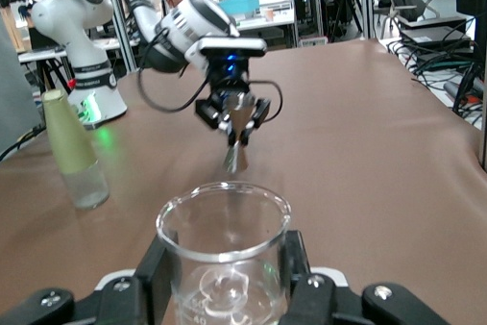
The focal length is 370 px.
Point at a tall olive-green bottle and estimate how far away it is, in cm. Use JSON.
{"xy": [69, 138], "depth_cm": 68.5}
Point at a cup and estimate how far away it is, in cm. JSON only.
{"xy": [223, 231], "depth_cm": 16.6}
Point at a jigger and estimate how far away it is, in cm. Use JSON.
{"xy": [239, 103], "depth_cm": 64.1}
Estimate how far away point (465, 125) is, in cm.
81.2
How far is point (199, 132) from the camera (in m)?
1.01
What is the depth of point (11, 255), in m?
0.64
